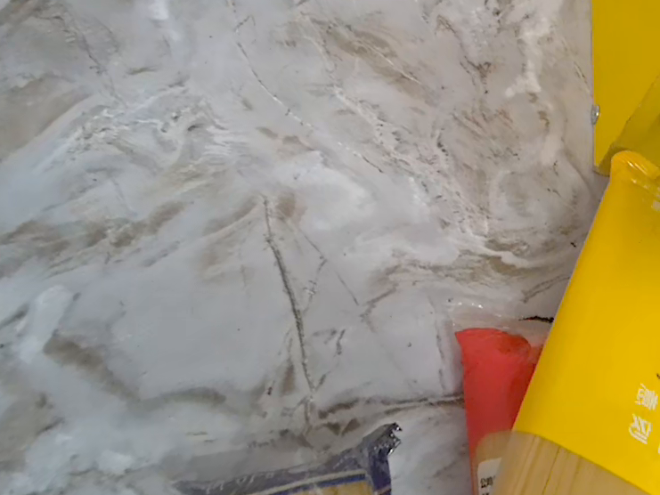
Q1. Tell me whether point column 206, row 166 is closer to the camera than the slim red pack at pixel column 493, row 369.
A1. No.

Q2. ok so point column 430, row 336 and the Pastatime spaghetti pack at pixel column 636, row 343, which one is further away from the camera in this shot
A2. Point column 430, row 336 is more distant.

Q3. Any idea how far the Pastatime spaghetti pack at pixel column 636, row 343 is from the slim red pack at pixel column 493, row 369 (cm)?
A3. Looks like 6.2 centimetres.

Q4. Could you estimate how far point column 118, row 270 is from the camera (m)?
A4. Its depth is about 0.296 metres.

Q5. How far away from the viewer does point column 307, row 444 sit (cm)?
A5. 26.3 centimetres, roughly.

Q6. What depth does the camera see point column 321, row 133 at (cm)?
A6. About 32.7 centimetres from the camera.

